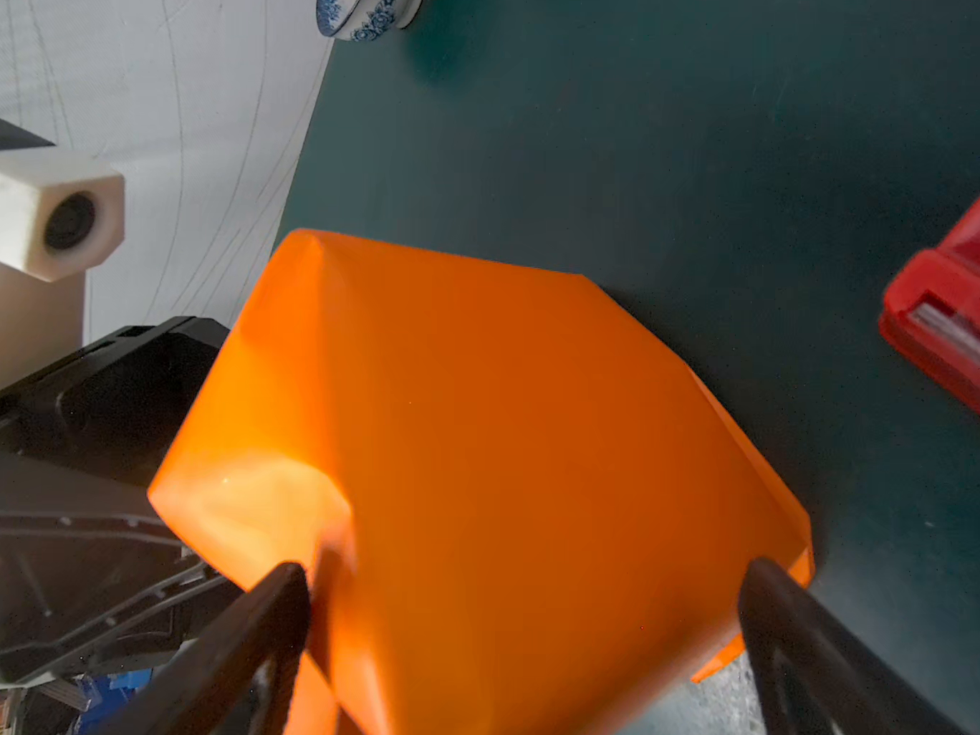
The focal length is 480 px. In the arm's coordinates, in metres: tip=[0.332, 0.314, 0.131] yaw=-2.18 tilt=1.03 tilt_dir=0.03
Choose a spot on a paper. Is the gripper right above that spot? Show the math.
Paper: pixel (483, 455)
Spot straight below the gripper: (533, 583)
Gap right in the picture ≈ -0.015 m
Gap up in the picture ≈ 0.024 m
Picture right, in the arm's axes = (cos(yaw), sin(yaw)) = (cos(-2.18), sin(-2.18)) = (-0.572, -0.820)
Picture up, in the arm's axes = (-sin(yaw), cos(yaw)) = (0.820, -0.572)
Move = gap right × picture right + gap up × picture up = -0.015 × (-0.572, -0.820) + 0.024 × (0.820, -0.572) = (0.028, -0.001) m
New position = tip + move = (0.332, 0.314) + (0.028, -0.001) = (0.360, 0.313) m
Length of the move = √(0.028² + (-0.001)²) = 0.028 m
Lined up (within 0.02 m)? 0.028 ≥ 0.02, so no
